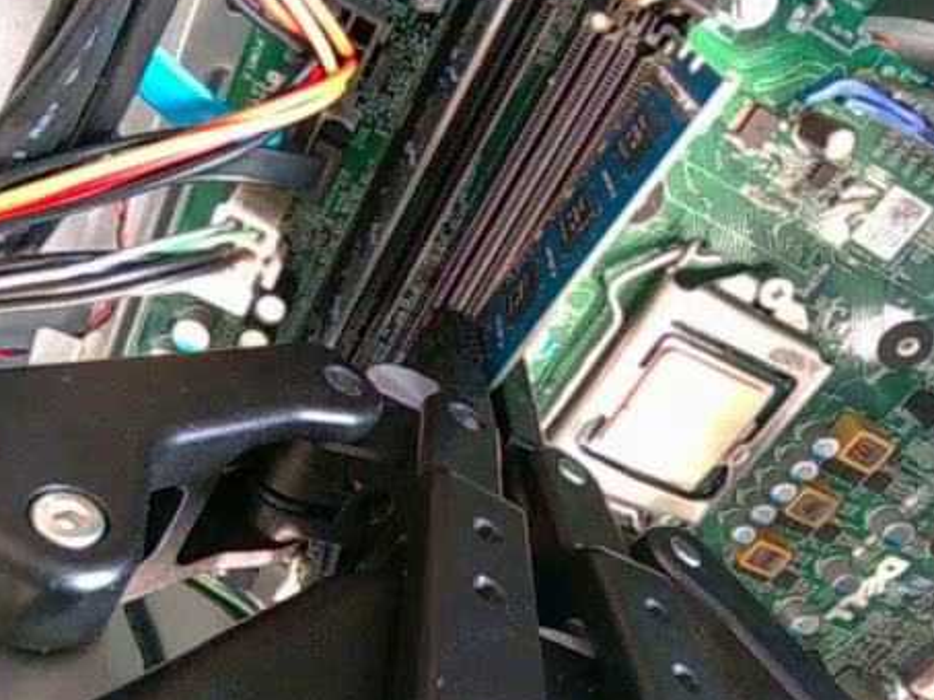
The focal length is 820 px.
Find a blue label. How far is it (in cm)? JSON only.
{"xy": [626, 171], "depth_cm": 13.8}
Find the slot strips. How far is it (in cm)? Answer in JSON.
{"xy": [540, 159], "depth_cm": 15.5}
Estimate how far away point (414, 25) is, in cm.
14.6
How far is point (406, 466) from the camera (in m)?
0.116
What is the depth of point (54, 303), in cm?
12.4
